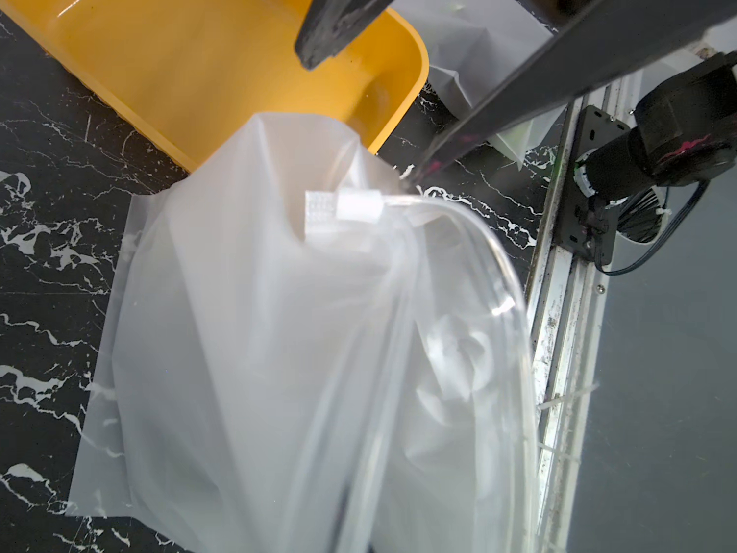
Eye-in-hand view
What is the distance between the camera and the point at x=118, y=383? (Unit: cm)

24.5

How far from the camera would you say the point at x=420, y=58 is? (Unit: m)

0.315

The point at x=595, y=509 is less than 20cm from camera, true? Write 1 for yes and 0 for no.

0

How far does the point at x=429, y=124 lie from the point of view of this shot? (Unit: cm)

39.5

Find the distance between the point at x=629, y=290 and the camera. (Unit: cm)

43.6

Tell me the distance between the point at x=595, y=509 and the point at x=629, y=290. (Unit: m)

0.225

